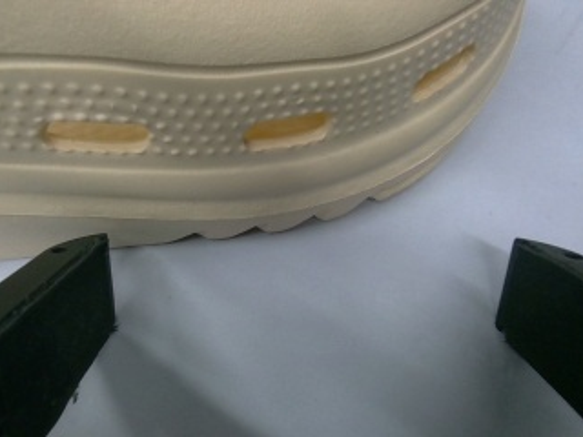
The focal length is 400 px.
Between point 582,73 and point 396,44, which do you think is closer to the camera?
point 396,44

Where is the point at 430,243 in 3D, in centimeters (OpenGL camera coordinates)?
(4.0, -0.7, -11.6)

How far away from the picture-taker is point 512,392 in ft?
0.329

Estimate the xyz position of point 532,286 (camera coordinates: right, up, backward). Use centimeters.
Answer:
(4.7, -1.3, -8.0)

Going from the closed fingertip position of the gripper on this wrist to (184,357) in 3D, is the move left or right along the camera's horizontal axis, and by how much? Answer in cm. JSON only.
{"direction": "left", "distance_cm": 2.8}

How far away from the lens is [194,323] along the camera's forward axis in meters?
0.103

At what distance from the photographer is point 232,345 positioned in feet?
0.332

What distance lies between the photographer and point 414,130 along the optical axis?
99 mm

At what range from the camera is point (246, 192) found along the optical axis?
0.093 m

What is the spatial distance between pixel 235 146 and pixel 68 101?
0.107ft

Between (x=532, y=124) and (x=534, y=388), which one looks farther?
(x=532, y=124)

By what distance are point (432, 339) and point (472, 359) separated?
0.011 m

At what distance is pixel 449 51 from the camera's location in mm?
89

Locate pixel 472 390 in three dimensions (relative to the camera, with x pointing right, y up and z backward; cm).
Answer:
(4.4, -4.2, -10.0)

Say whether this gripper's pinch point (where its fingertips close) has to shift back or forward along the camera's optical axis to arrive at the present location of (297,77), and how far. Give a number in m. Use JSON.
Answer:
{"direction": "back", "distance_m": 0.037}

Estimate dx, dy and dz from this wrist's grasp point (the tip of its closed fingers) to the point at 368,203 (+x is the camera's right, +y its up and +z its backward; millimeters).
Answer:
(22, 11, -8)

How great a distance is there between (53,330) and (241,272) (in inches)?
2.09

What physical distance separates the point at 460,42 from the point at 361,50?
0.028 metres

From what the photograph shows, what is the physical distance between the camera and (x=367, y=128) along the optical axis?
9.3 centimetres

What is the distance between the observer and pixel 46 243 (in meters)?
0.085

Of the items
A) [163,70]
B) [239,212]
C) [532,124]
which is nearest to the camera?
[163,70]

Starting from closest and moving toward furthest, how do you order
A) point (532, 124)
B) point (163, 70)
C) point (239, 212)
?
point (163, 70) < point (239, 212) < point (532, 124)

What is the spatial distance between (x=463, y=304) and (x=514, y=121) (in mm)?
69

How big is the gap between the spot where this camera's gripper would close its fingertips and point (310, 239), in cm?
0.5

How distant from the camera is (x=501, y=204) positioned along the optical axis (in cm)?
12.3

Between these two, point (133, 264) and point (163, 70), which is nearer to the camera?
point (163, 70)

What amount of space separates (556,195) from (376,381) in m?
0.080
